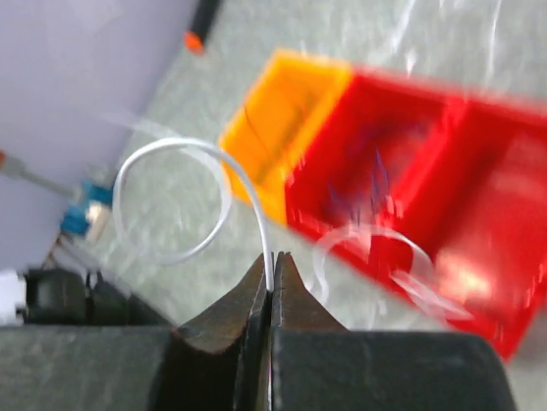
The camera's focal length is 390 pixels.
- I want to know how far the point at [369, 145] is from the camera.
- 44.4 centimetres, roughly.
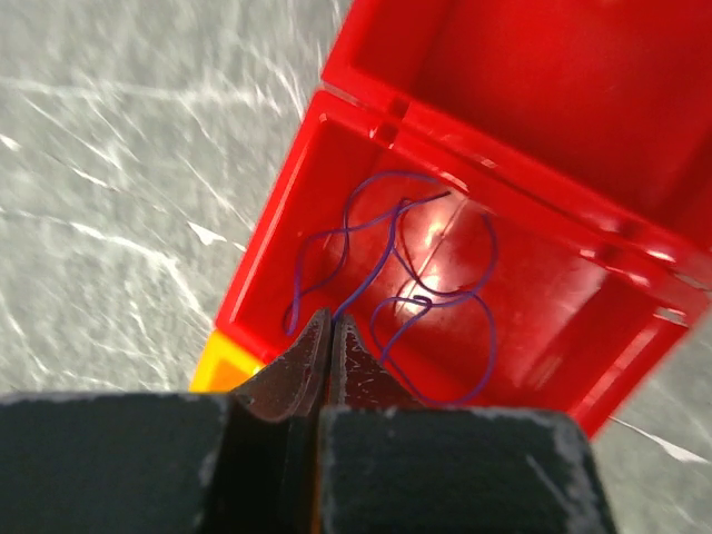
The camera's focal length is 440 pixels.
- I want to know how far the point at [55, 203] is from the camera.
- 33.8 centimetres, roughly.
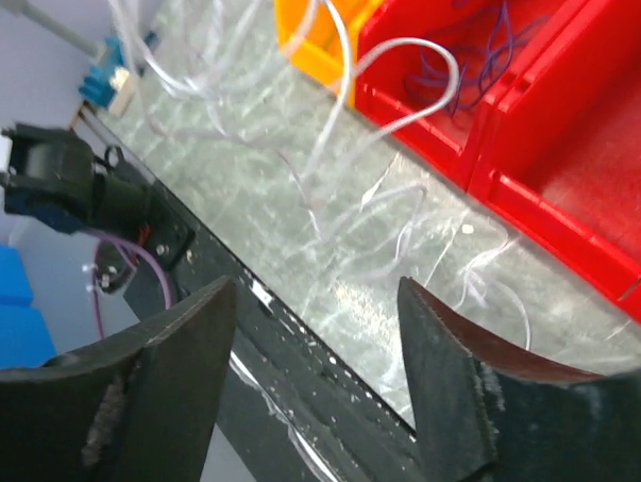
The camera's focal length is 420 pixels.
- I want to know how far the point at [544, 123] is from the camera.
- 24.5 centimetres, roughly.
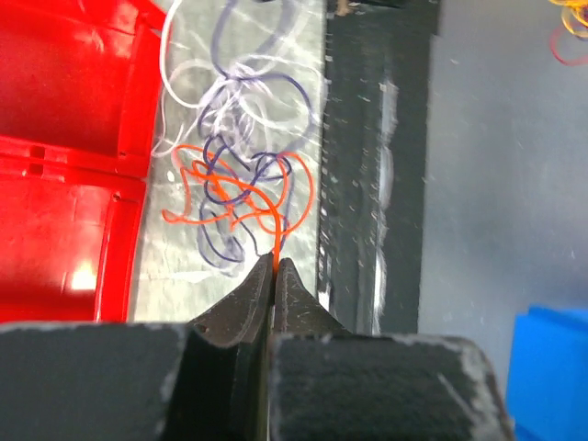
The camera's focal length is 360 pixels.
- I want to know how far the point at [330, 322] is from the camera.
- 8.3 centimetres, roughly.
